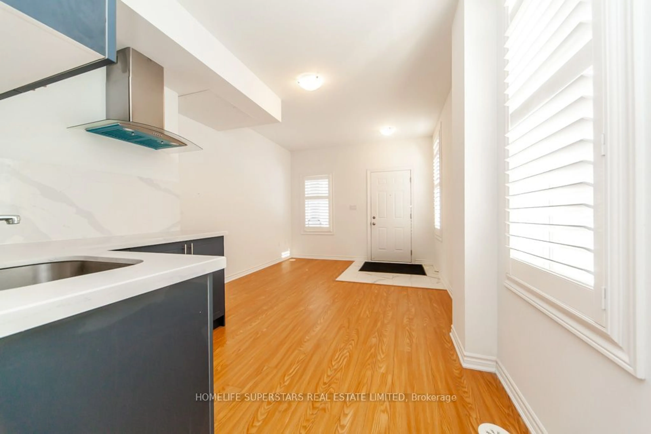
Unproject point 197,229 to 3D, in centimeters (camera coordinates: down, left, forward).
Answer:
(17, 169, 319)

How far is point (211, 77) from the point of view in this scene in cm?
219

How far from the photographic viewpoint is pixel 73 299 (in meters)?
0.49

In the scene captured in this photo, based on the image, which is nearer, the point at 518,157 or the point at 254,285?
the point at 518,157

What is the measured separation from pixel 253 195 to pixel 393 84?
9.55ft

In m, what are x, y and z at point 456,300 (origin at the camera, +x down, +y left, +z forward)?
(0.67, -1.05, 1.93)

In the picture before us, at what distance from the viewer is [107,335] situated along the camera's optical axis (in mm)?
582

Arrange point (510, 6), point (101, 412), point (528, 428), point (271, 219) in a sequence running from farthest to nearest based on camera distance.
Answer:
1. point (271, 219)
2. point (510, 6)
3. point (528, 428)
4. point (101, 412)

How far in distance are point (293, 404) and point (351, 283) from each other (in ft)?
7.70

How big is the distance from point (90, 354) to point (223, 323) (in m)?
1.92

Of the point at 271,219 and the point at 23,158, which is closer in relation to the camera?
the point at 23,158

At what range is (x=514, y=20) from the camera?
1297mm

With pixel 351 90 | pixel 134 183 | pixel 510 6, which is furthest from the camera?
pixel 351 90

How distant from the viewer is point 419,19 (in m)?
1.98

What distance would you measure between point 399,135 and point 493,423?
4.59m

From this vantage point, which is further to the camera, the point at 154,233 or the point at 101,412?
the point at 154,233

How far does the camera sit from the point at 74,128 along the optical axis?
1729 mm

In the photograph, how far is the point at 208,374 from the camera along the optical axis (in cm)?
88

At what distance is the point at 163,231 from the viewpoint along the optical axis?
2.43 m

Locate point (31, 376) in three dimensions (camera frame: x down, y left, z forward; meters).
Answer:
(0.30, 0.55, 0.45)

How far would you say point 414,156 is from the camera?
5035 mm

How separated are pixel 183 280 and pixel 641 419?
4.55ft

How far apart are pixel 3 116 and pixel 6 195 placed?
466 mm
